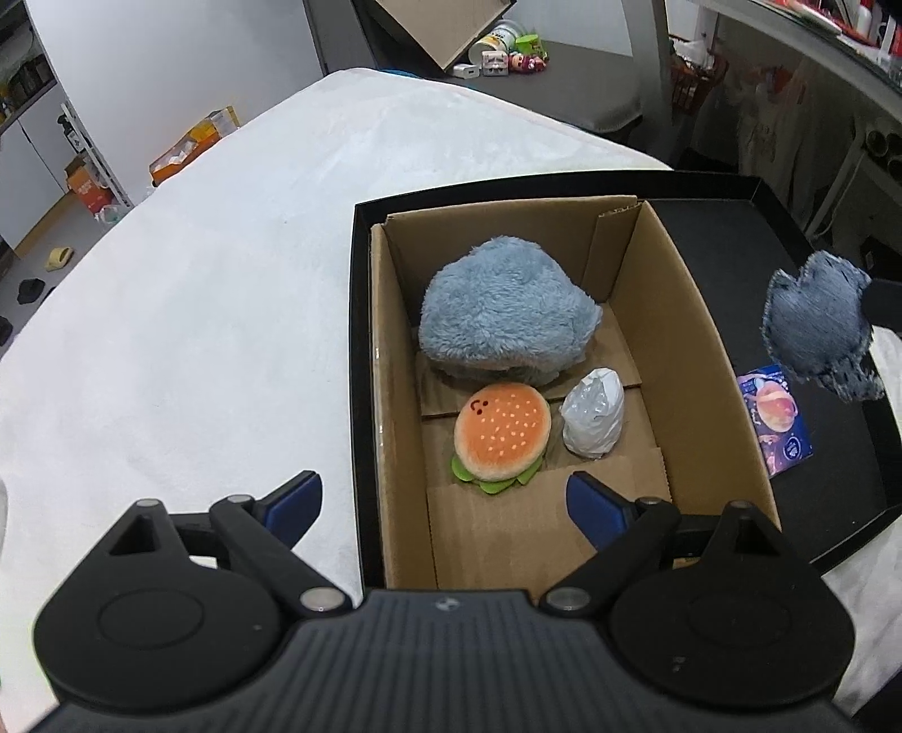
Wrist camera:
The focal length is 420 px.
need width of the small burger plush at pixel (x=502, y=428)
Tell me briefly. Approximately 49 mm.
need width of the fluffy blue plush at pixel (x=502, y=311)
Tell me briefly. 87 mm, roughly.
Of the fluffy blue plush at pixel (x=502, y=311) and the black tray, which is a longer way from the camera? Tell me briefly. The black tray is the more distant one.
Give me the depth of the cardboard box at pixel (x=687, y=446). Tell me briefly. About 196 mm.
